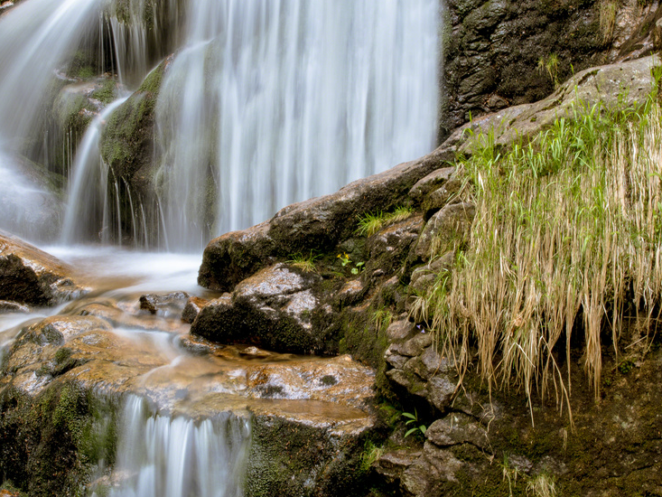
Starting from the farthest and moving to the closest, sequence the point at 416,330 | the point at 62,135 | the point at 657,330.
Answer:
the point at 62,135 → the point at 416,330 → the point at 657,330

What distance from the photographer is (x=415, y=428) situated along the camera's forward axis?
3471 mm

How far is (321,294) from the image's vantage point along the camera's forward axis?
4.76 m

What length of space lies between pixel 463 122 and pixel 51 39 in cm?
528

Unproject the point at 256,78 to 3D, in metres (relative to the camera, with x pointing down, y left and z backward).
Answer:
(-1.64, 0.74, -7.62)

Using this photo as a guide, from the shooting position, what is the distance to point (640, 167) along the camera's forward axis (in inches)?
132

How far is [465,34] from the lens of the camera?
6902mm

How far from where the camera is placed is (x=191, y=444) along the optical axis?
12.4 ft

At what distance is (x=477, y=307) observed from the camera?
3.35 metres

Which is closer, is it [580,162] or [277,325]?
[580,162]

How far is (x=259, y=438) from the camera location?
143 inches

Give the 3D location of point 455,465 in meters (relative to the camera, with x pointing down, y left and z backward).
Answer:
(0.90, -0.51, -3.23)

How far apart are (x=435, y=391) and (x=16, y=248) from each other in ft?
14.5

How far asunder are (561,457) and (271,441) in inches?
50.3

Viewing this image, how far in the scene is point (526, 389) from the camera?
10.5ft

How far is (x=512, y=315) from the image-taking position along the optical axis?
3228 mm

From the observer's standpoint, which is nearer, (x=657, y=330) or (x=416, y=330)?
(x=657, y=330)

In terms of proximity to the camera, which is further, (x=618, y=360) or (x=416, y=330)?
(x=416, y=330)

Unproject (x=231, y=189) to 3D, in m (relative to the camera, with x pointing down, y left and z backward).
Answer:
(-0.55, 0.95, -7.36)

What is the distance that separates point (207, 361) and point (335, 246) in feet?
3.90

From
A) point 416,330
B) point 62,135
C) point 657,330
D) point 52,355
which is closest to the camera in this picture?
point 657,330

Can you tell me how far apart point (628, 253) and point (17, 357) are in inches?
140

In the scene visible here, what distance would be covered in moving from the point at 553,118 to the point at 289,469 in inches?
83.2
